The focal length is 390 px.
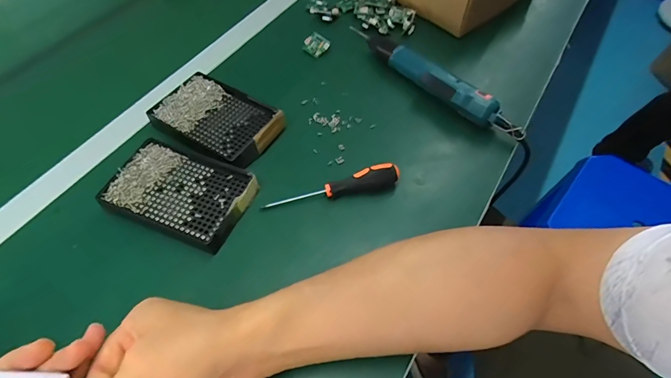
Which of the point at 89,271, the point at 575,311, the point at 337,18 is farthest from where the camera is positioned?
the point at 337,18

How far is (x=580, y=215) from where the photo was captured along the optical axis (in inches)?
36.77

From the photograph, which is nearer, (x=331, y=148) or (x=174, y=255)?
(x=174, y=255)

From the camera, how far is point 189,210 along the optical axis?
0.39 m

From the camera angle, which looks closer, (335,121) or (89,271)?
(89,271)

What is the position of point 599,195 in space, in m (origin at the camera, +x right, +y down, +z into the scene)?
(0.593, 0.014, 0.871)

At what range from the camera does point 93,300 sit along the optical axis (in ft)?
1.12

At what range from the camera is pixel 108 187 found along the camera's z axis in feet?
1.31

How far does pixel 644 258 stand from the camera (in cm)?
25.1

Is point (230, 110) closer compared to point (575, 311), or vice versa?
point (575, 311)

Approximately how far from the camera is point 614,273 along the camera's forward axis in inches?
10.30

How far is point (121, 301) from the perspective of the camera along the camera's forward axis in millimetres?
344

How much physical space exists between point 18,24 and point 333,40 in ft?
1.79

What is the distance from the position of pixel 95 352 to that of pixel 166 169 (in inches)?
7.82

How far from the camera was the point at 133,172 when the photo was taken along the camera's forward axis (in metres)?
0.41

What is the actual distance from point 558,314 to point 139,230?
0.38 meters

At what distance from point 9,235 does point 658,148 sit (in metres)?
1.66

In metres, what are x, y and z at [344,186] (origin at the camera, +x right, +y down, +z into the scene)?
(0.009, -0.003, 0.405)

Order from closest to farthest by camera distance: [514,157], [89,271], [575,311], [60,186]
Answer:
[575,311] < [89,271] < [60,186] < [514,157]

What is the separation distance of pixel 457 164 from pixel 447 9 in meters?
0.24

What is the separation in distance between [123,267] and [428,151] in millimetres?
349

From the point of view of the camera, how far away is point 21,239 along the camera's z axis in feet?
1.23

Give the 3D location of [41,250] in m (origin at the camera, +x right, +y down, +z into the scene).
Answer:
(-0.278, 0.059, 0.367)
